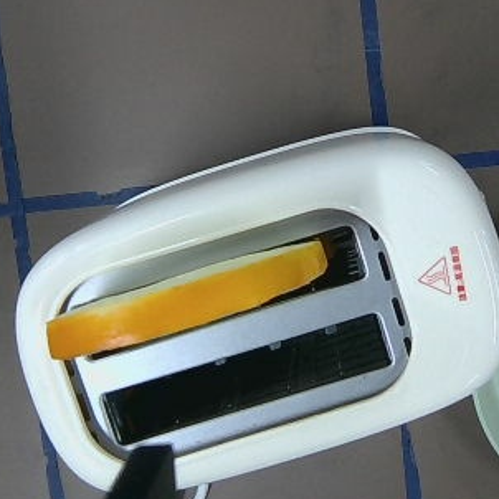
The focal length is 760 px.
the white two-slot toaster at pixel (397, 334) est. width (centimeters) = 14
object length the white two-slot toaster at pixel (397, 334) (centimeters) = 22
